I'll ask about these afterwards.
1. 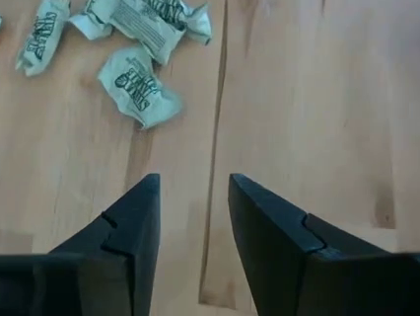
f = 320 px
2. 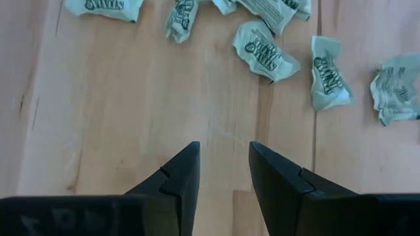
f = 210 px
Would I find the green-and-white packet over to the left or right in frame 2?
right
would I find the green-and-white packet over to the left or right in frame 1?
left
